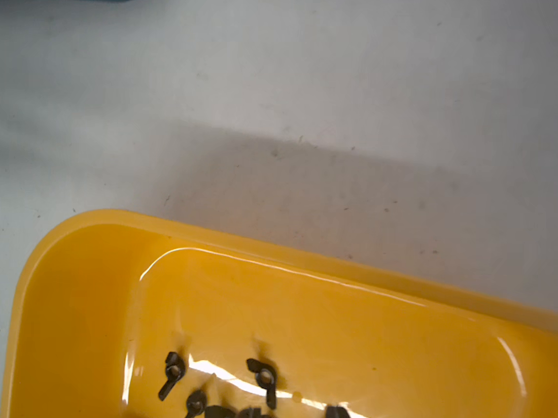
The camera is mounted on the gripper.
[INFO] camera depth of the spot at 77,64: 22 cm
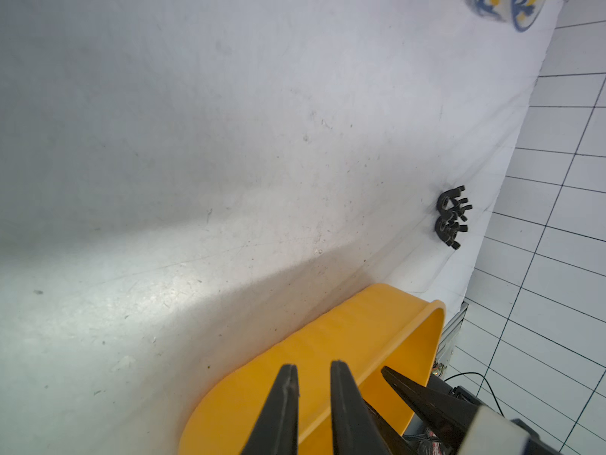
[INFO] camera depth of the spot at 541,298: 54 cm
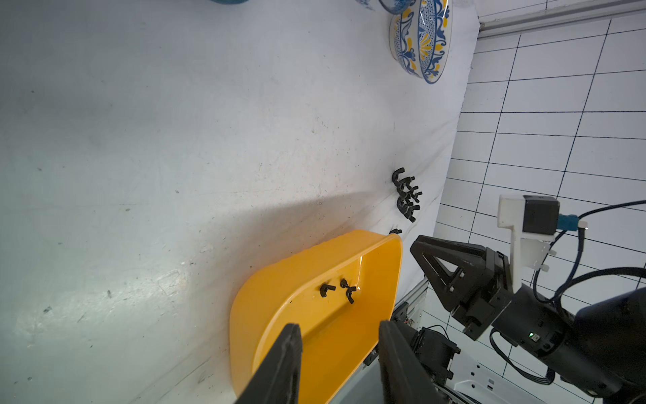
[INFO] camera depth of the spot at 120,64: 12 cm
